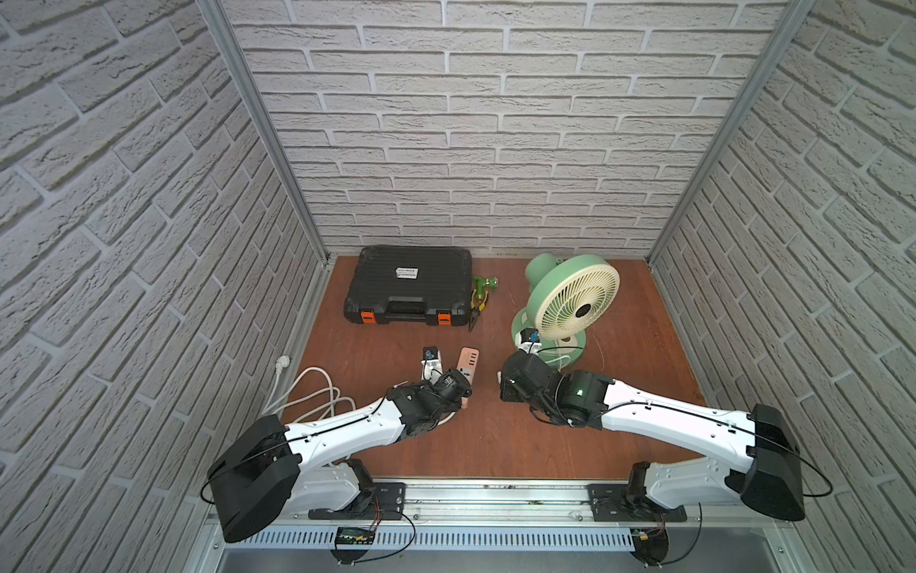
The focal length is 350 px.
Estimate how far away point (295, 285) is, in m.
1.09
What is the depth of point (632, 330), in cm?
104.9
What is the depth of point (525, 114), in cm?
89.0
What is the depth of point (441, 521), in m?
0.75
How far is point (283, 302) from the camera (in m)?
1.02
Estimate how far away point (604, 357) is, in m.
0.98
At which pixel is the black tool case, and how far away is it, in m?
(386, 284), 1.053 m
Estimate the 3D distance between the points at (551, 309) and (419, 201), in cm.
56.7
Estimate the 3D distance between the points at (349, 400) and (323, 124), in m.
0.72
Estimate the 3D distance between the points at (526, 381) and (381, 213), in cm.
79.0
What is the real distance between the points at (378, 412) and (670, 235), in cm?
107.2
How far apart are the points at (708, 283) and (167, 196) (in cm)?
127.7
